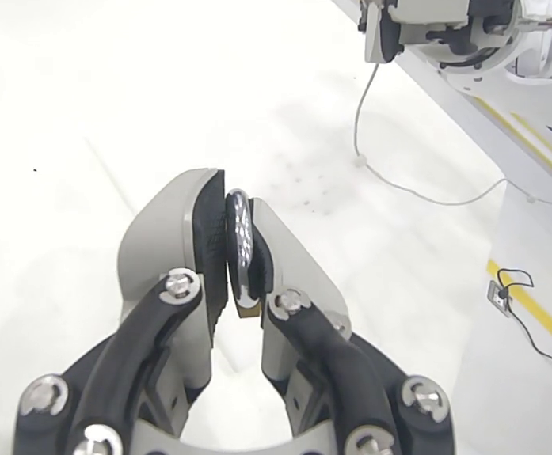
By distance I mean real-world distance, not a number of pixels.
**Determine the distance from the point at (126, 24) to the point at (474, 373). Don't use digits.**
sixty-four inches

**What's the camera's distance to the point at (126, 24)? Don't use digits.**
thirteen inches

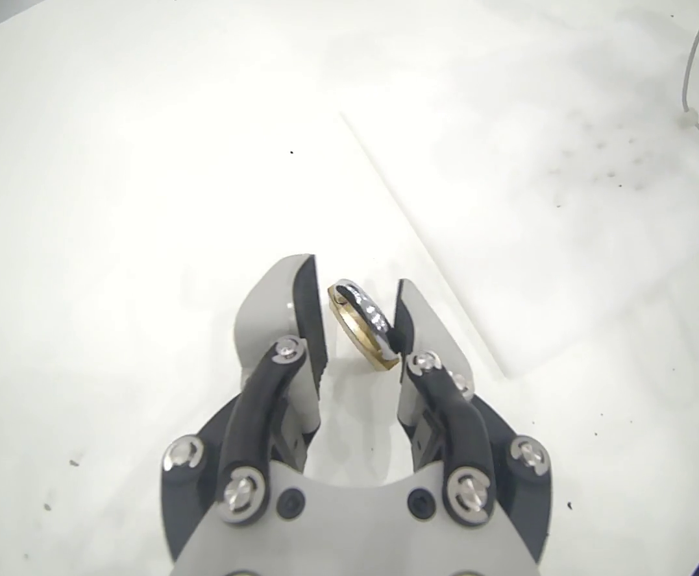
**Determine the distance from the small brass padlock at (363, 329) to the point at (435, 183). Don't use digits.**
five inches

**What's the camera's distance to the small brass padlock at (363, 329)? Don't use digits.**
five inches

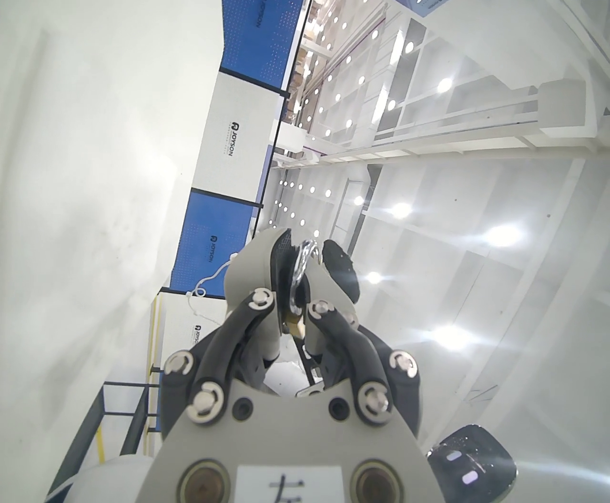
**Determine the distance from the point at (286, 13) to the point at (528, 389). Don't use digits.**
three hundred eleven inches

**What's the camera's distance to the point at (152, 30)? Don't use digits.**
seven inches

